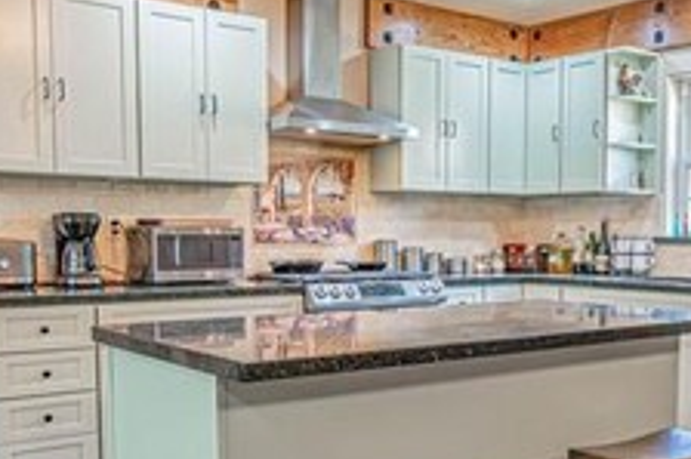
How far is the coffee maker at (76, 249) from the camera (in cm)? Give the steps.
Endpoints: (76, 211), (76, 286)
True size ~ 33.4 cm
Size in the image = 286 - 211 = 75 px
Focal length ~ 910 px
Distance from the camera = focal length * true size / size in the image = 910 * 33.4 / 75 = 405.3 cm
